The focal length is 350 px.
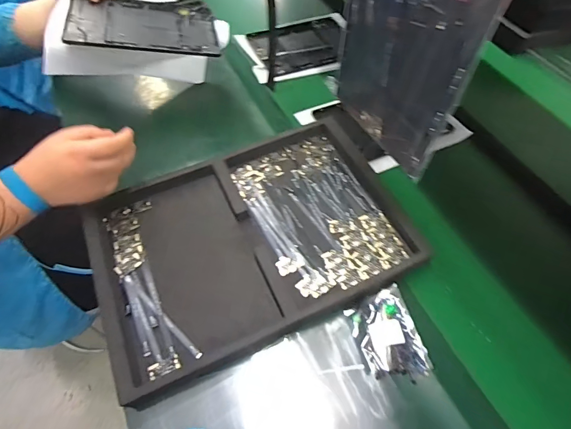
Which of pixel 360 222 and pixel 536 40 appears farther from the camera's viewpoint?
pixel 536 40

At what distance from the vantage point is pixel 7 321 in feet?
2.16

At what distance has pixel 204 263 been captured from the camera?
0.49 metres

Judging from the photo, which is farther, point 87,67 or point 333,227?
point 87,67

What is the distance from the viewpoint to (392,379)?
0.43 meters

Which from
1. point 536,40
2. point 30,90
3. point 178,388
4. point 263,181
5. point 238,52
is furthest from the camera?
point 30,90

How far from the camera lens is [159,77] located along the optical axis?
0.73 m

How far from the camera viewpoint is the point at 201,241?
1.670 ft

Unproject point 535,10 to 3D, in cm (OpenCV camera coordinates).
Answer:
(55.4, -45.0, 78.0)

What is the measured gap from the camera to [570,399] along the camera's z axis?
435 mm

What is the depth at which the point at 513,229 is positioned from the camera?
68.8cm

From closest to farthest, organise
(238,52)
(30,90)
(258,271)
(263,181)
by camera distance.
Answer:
1. (258,271)
2. (263,181)
3. (238,52)
4. (30,90)

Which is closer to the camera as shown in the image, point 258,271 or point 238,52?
point 258,271

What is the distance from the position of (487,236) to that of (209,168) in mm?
571

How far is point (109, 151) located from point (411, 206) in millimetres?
435

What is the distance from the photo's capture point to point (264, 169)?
58.7 cm

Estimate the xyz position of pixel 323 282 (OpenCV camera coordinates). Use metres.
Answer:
(0.052, 0.093, 0.484)

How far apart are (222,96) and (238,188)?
0.836 feet

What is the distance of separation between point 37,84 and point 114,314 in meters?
1.00

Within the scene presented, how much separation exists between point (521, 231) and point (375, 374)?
0.45 meters

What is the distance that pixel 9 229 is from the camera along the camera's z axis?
0.46 meters

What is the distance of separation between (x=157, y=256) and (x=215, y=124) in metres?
0.31

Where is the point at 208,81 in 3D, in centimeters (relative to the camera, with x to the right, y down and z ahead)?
(-15.7, -27.3, 72.3)
